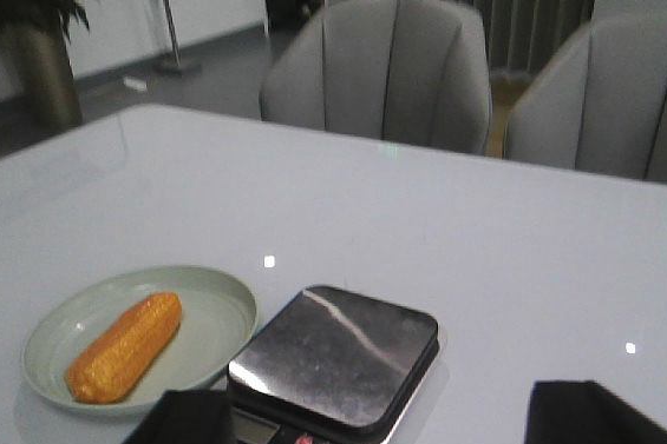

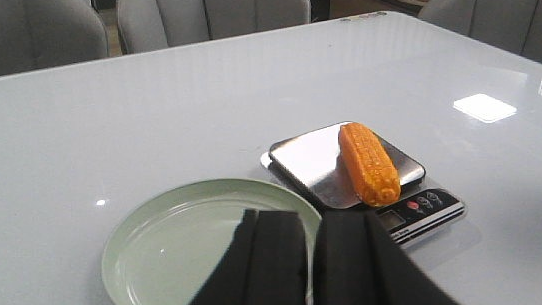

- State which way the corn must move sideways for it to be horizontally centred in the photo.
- left
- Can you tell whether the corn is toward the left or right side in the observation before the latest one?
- left
